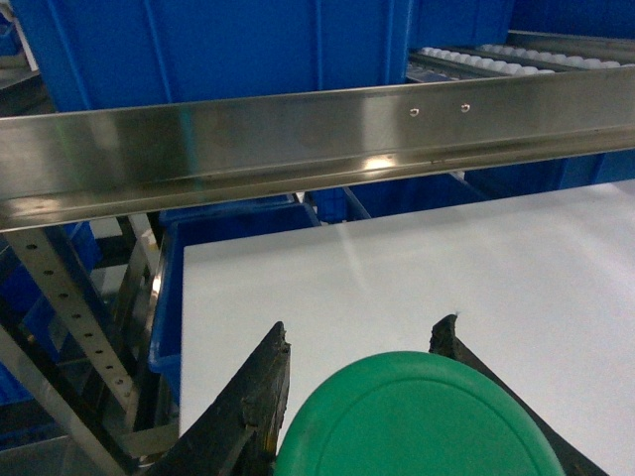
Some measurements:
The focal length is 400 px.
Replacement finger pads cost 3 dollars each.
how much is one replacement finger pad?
3 dollars
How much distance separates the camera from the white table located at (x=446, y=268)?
around 46.1 cm
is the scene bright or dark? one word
Bright
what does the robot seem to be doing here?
It seems to be handling a rounded green object over a white surface.
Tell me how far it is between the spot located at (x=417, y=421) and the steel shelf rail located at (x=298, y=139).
around 34.6 cm
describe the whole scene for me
Two dark gripper fingers and a smooth, rounded green object are at the bottom of the view, in front of a plain white surface. Behind it, a shiny metal rail runs across the frame, with large blue panels or bins above and below. White rollers are visible at the upper right, and metal framing stands on the left.
